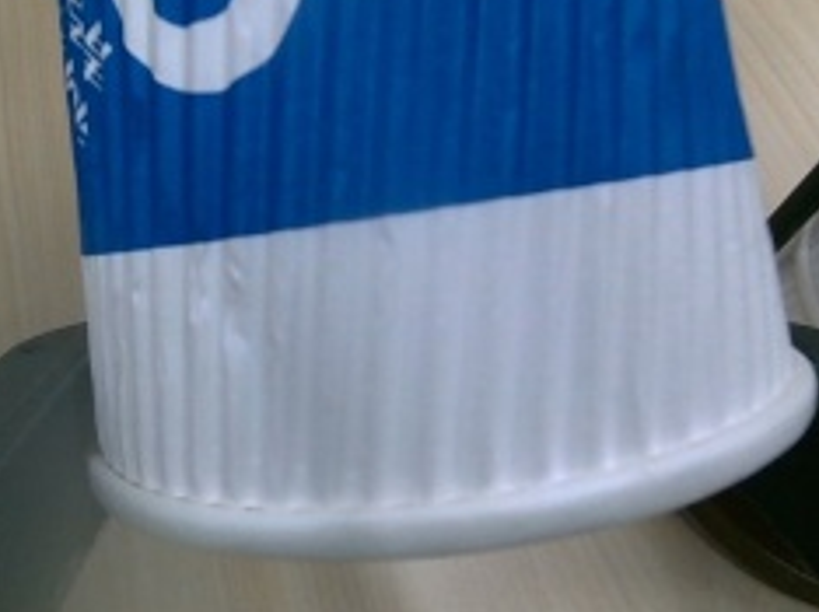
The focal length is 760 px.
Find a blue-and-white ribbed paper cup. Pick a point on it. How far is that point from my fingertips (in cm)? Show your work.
Where the fingertips would meet: at (419, 354), depth: about 11.2 cm
Blue-and-white ribbed paper cup: at (446, 354), depth: about 6.0 cm
Forward = object depth - fingertip depth = 6.0 - 11.2 = -5.2 cm
Right of the fingertips: about -0.2 cm
Down from the fingertips: about -0.3 cm
Total distance = sqrt(forward^2 + right^2 + down^2) = sqrt((-5.2)^2 + (-0.2)^2 + (-0.3)^2) = 5.2 cm
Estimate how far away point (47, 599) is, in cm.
7.9
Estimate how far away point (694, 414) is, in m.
0.064
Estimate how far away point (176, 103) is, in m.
0.062
